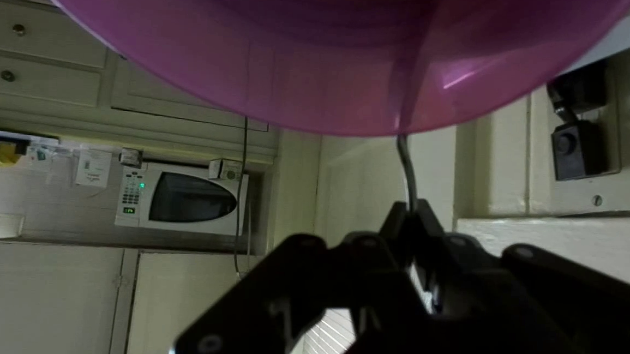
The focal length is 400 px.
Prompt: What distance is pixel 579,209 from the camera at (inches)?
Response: 9.8

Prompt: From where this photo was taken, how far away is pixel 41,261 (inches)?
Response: 54.8

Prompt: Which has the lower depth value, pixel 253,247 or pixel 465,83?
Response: pixel 465,83

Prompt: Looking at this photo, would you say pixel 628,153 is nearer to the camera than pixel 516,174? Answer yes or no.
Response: Yes

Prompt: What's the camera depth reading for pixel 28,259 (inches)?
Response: 54.4

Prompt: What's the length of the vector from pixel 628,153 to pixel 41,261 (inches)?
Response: 64.4

